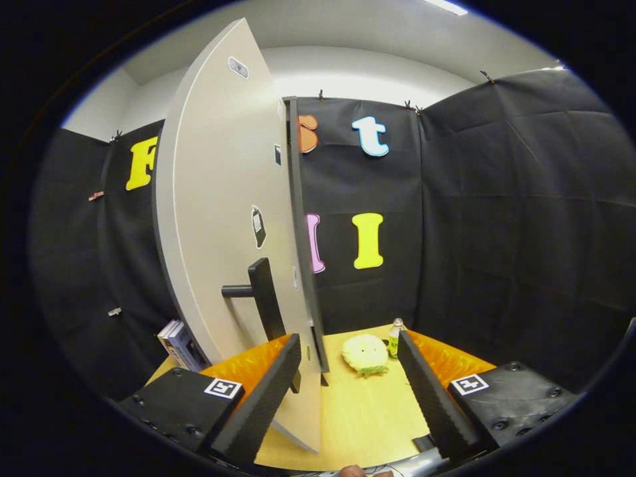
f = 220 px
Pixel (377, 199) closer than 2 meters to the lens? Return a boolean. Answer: True
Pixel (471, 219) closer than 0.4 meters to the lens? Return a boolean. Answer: False
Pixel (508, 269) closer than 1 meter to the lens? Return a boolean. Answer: True
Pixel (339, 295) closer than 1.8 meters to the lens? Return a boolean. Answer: True
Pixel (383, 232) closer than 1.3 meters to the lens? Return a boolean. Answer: True
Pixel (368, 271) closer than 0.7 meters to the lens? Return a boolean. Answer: False
